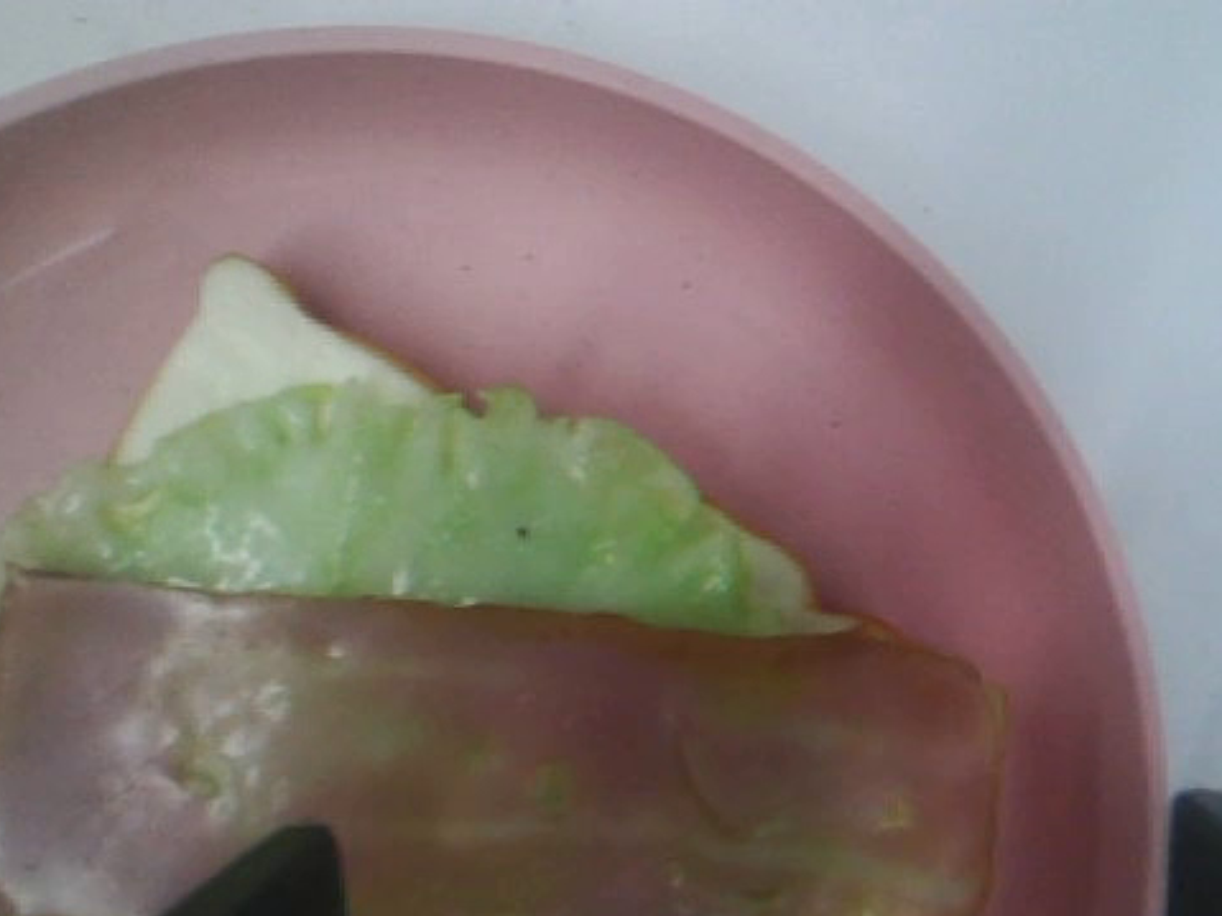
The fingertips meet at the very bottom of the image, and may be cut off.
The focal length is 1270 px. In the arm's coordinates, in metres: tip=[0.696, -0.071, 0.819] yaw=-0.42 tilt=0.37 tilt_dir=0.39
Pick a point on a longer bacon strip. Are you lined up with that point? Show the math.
Longer bacon strip: at (539, 784)
Going straight down, the gripper lands at: (656, 791)
Offset right in the image ≈ -0.015 m
Offset up in the image ≈ 0.001 m
Image right, in the arm's axes = (cos(yaw), sin(yaw)) = (cos(-0.42), sin(-0.42)) = (0.913, -0.408)
Image up, in the arm's axes = (-sin(yaw), cos(yaw)) = (0.408, 0.913)
Move = offset right × image right + offset up × image up = -0.015 × (0.913, -0.408) + 0.001 × (0.408, 0.913) = (-0.013, 0.007) m
Target = tip + move = (0.696, -0.071) + (-0.013, 0.007) = (0.683, -0.064) m
Length of the move = √((-0.013)² + 0.007²) = 0.015 m
Lined up (within 0.02 m)? 0.015 < 0.02, so yes
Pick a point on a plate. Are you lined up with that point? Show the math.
Plate: at (549, 223)
Going straight down, the gripper lands at: (656, 791)
Offset right in the image ≈ -0.007 m
Offset up in the image ≈ 0.074 m
Image right, in the arm's axes = (cos(yaw), sin(yaw)) = (cos(-0.42), sin(-0.42)) = (0.913, -0.408)
Image up, in the arm's axes = (-sin(yaw), cos(yaw)) = (0.408, 0.913)
Move = offset right × image right + offset up × image up = -0.007 × (0.913, -0.408) + 0.074 × (0.408, 0.913) = (0.024, 0.070) m
Target = tip + move = (0.696, -0.071) + (0.024, 0.070) = (0.720, -0.001) m
Length of the move = √(0.024² + 0.070²) = 0.074 m
Lined up (within 0.02 m)? 0.074 ≥ 0.02, so no
